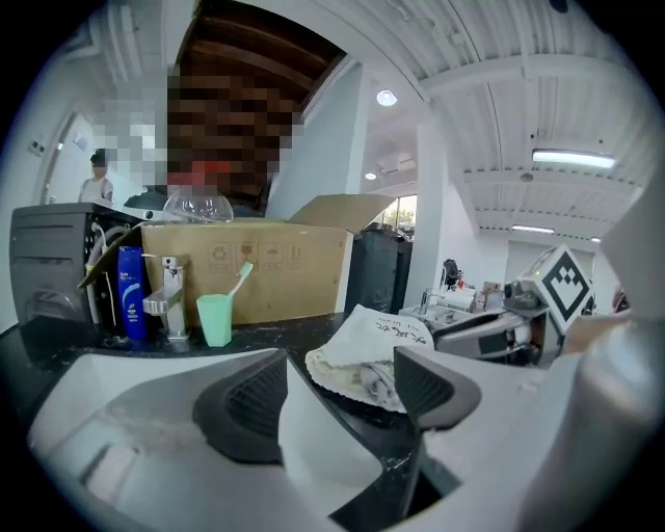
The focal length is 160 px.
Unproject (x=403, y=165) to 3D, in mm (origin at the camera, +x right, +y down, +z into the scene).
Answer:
(1805, -2752, 3533)

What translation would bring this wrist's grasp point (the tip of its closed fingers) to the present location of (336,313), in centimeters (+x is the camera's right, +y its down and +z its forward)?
(-0.6, 10.4, 43.2)

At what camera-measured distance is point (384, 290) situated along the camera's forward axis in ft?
3.73

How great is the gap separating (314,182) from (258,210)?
1.42m

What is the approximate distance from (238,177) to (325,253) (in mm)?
1987

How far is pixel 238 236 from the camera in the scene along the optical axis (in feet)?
1.01

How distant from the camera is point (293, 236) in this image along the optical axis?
378 mm

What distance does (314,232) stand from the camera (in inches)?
16.01

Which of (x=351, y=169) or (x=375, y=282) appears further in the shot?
(x=375, y=282)

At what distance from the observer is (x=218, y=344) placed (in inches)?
9.75

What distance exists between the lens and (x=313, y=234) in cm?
40.6

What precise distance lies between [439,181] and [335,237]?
127.5 cm

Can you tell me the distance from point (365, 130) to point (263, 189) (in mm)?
1558

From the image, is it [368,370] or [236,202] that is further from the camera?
[236,202]

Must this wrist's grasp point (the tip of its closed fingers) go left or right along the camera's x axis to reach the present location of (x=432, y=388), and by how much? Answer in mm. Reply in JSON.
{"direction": "right", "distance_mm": 30}

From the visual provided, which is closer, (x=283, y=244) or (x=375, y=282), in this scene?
(x=283, y=244)

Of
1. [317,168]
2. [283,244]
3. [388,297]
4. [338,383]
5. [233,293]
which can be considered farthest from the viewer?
[388,297]

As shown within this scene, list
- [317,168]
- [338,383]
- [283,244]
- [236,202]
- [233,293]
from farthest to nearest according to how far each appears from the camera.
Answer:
1. [236,202]
2. [317,168]
3. [283,244]
4. [233,293]
5. [338,383]

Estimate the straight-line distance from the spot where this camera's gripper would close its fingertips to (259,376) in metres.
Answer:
0.07

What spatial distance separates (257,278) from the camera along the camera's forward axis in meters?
0.36

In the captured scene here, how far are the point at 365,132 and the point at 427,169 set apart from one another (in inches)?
30.00

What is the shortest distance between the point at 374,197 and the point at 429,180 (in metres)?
0.99

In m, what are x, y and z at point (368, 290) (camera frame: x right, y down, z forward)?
(0.214, 0.141, 1.006)

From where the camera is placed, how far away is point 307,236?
0.40 m

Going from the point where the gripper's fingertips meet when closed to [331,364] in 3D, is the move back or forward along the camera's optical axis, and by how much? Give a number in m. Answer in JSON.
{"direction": "forward", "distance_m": 0.105}

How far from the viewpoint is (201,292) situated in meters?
0.29

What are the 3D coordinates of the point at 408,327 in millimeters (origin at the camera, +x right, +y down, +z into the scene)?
(155, 125, 303)
